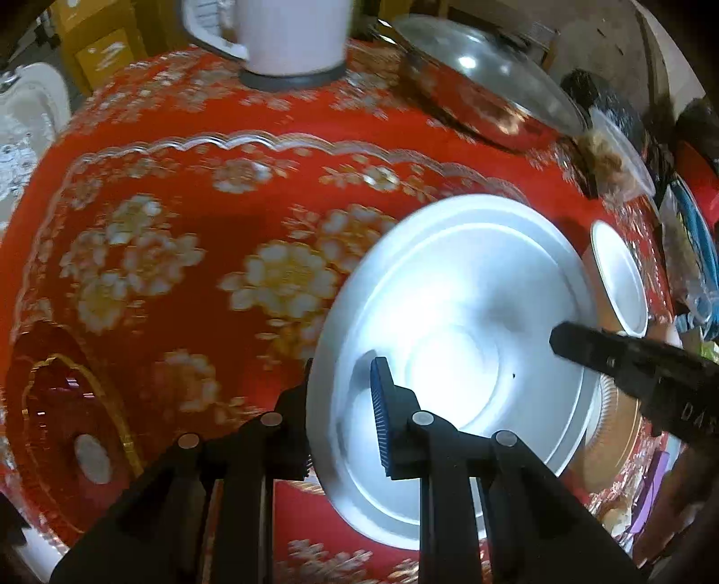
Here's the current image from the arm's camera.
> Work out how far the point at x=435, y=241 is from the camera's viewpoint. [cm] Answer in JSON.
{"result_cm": 9.9}
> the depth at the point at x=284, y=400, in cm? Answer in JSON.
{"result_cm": 8.7}
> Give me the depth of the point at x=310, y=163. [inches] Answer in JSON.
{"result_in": 8.4}
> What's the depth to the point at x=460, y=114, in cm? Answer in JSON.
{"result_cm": 22.4}
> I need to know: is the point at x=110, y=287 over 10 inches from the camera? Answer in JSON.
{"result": false}
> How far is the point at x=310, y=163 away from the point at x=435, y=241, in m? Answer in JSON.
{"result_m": 0.159}
